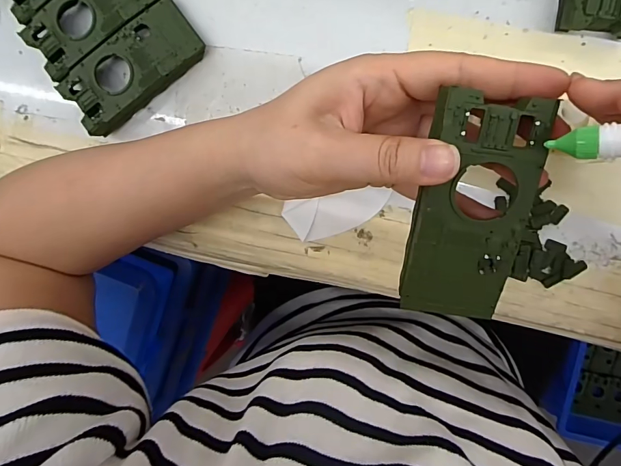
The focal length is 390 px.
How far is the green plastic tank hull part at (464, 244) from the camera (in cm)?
16.9
